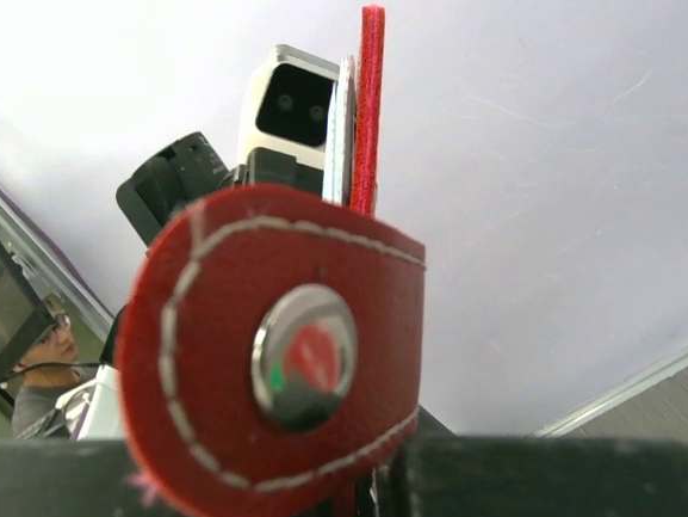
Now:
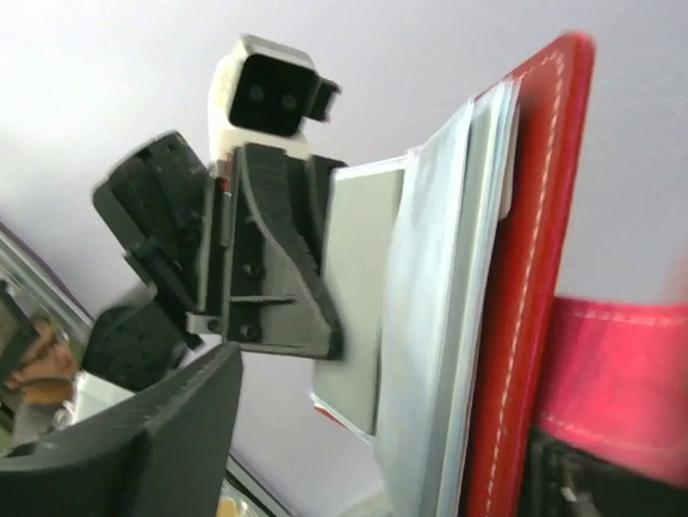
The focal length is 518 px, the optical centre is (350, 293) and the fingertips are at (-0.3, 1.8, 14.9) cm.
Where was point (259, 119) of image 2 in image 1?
[286, 127]
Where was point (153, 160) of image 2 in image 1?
[176, 160]
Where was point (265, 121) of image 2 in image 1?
[292, 129]
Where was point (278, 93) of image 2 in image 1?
[306, 103]
